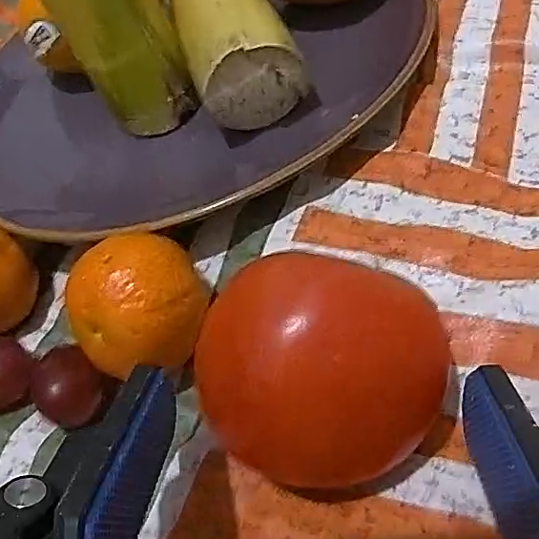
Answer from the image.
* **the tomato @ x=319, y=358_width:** 49 mm.
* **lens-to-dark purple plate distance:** 201 mm.
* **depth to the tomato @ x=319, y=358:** 102 mm.
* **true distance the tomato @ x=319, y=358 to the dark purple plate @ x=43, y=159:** 150 mm.
